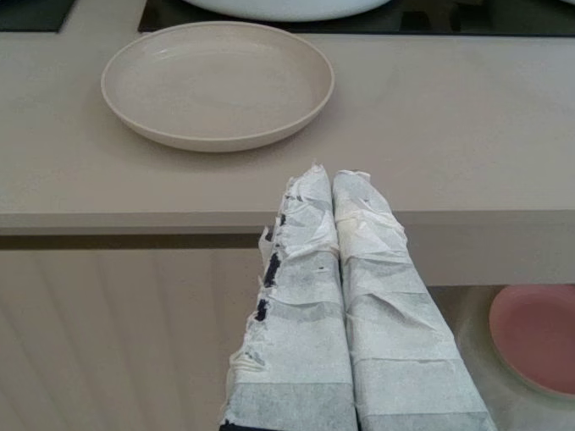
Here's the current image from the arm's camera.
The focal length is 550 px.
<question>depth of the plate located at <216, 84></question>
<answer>20.1 inches</answer>
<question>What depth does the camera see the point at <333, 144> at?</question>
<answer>18.0 inches</answer>
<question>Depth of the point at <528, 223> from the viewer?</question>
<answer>16.4 inches</answer>
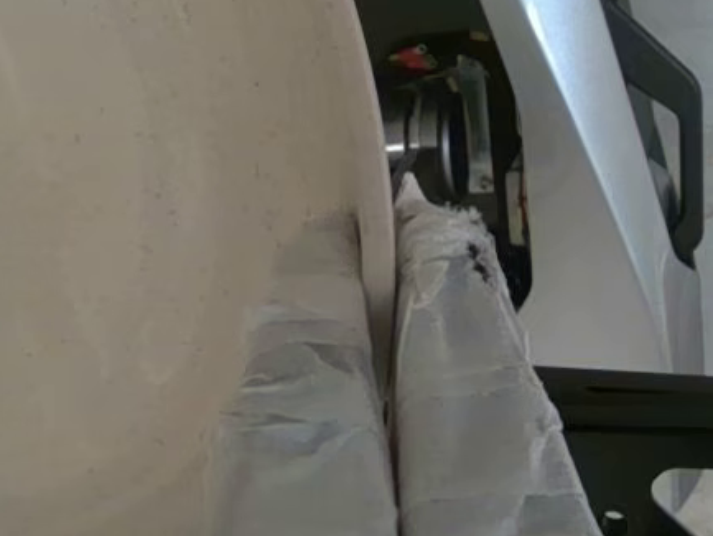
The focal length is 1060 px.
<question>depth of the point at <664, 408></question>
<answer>8.5 inches</answer>
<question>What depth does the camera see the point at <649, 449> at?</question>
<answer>8.5 inches</answer>
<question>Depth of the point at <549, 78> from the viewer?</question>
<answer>32.3 inches</answer>
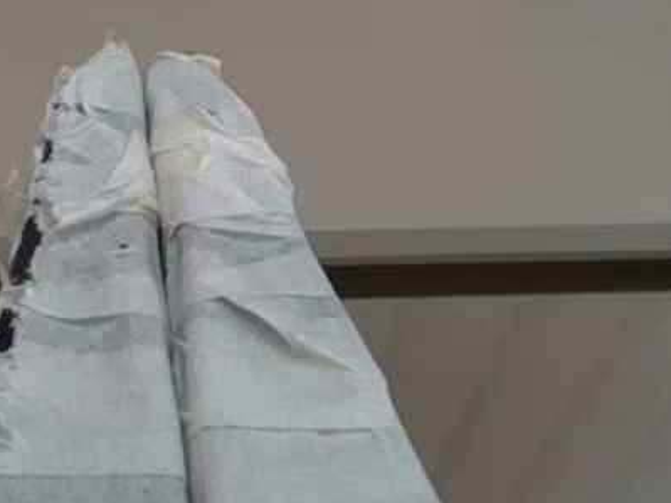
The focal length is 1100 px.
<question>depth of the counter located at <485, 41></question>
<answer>18.5 inches</answer>
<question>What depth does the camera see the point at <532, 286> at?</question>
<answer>17.0 inches</answer>
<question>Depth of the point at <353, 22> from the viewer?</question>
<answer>18.2 inches</answer>
